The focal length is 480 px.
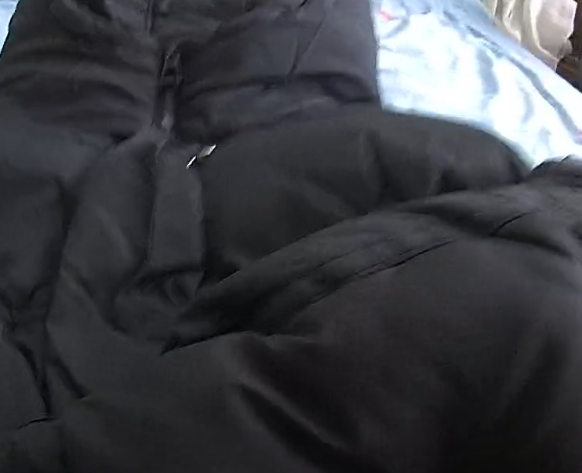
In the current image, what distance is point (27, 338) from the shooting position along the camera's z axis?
152mm

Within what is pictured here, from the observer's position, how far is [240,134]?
0.829 ft

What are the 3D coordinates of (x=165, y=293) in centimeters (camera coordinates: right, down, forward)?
(-4.7, 2.1, 17.8)

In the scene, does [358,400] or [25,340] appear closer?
[358,400]

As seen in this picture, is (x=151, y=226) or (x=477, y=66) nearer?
(x=151, y=226)

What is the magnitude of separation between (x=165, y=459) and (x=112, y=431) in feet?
0.04

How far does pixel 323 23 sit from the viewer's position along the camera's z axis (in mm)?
311

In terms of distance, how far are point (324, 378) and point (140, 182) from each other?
0.466 ft

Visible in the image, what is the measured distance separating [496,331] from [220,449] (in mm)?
62

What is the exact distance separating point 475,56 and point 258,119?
0.54 meters

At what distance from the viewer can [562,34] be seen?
1207 millimetres

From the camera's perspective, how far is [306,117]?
0.862ft

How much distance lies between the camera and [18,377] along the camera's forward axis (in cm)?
13.7

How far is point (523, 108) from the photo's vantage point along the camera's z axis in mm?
516

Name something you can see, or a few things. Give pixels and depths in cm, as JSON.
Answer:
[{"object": "black puffer jacket", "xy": [125, 298], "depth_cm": 17.2}]

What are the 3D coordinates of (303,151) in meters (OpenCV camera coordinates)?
(0.006, -0.040, 0.227)

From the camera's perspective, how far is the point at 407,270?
0.10 m

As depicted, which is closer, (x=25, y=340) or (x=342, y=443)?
(x=342, y=443)
